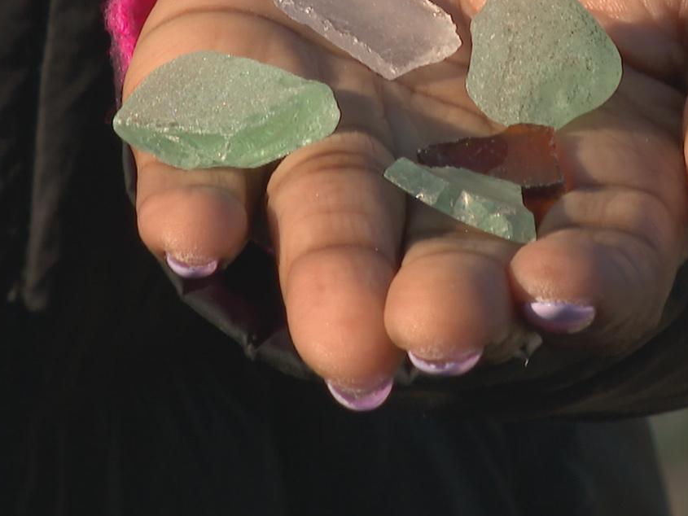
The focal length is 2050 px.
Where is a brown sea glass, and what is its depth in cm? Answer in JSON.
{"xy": [508, 161], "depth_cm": 25.1}
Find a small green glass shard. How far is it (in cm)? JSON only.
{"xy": [224, 112], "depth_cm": 24.4}
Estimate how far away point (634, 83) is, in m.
0.25
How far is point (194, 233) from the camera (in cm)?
22.5
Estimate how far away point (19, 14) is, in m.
0.27
